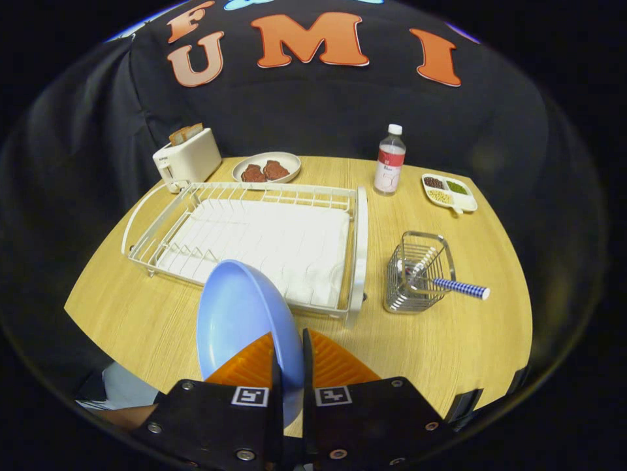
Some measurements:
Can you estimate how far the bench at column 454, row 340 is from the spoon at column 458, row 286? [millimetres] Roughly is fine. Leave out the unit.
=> 158
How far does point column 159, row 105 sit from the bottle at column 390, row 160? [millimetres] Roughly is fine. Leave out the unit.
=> 971
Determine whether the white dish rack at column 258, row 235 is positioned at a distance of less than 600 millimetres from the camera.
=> yes
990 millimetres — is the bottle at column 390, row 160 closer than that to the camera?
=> yes
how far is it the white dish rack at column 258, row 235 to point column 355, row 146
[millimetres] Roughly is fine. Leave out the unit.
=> 508
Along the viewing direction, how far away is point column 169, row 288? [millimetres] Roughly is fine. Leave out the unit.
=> 325
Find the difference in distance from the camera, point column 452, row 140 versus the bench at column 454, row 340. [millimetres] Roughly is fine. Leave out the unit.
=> 301
